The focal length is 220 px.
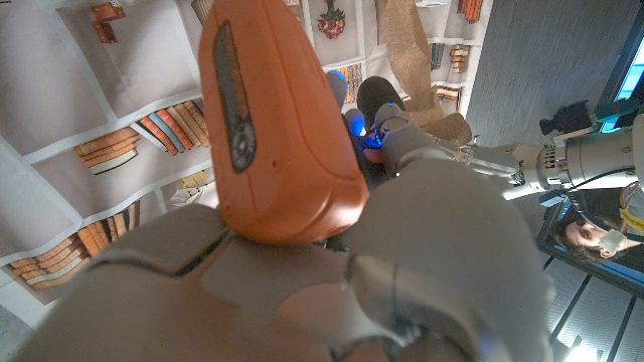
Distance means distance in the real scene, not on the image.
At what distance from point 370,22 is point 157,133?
68.4cm

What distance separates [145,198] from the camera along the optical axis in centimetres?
57.2

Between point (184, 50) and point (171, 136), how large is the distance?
7.27 inches

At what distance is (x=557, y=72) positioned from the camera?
139.5 centimetres

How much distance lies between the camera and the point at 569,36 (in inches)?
51.40

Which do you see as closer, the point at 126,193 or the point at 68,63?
the point at 68,63

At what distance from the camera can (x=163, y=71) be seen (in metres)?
0.496

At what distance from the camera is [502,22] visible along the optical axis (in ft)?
4.978

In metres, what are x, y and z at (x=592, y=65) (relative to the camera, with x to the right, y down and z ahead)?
(1.518, -0.649, 1.279)

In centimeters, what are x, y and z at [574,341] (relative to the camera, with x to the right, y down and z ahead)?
(133.7, 76.1, 120.9)

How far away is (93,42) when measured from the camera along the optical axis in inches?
16.89

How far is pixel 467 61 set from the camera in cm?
98.0

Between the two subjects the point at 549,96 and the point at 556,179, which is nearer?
the point at 556,179

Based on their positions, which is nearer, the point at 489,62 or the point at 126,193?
the point at 126,193

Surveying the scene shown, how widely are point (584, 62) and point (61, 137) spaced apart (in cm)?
227.1

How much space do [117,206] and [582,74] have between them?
2.259 m

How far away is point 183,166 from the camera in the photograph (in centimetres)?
56.9

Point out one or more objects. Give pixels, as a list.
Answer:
- person [594,236]
